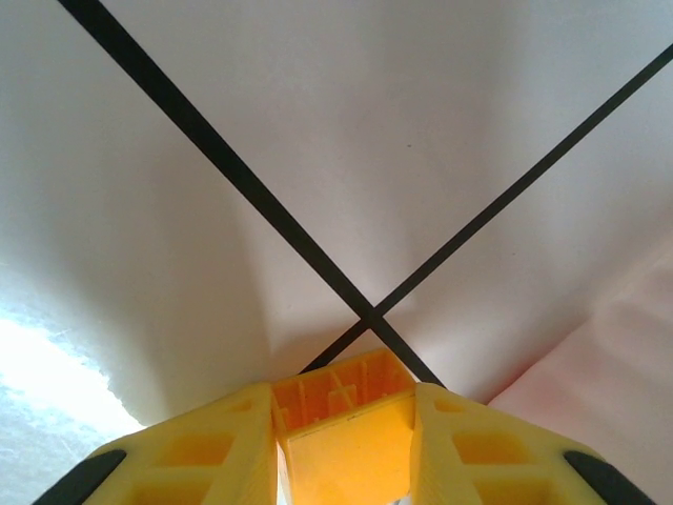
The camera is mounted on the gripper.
Q1. How far is the yellow brick at (341, 396) from me, looking through this camera?
A1. 3.4 inches.

Q2. What's the camera's distance to point (149, 349)?
A2. 3.1 inches.

Q3. Please determine how far apart the yellow brick at (341, 396) and point (94, 177) are.
A3. 2.4 inches.

Q4. am i right that point (508, 335) is further from camera than point (296, 489)
Write 1 for yes and 0 for no.
A4. 1

